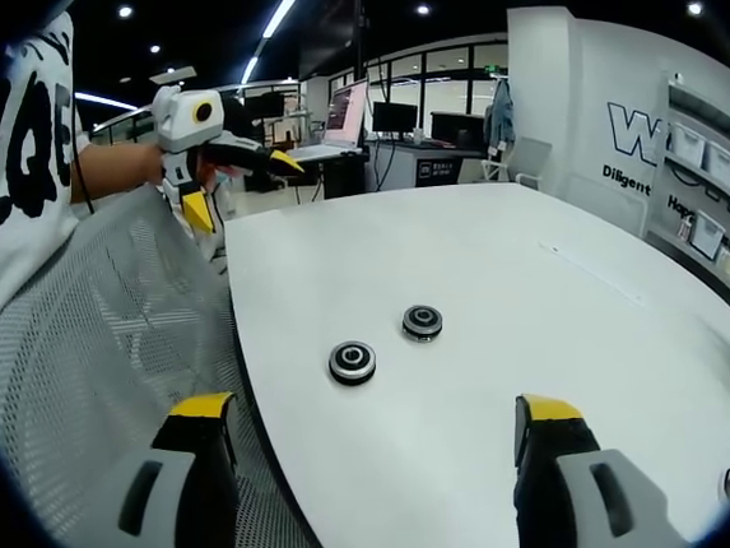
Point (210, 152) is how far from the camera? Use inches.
10.2 in
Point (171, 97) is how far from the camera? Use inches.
7.3 in
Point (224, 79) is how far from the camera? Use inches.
134.9 in
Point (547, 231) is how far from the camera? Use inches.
22.3 in
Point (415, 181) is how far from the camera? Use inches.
82.7 in
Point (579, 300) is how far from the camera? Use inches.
12.9 in
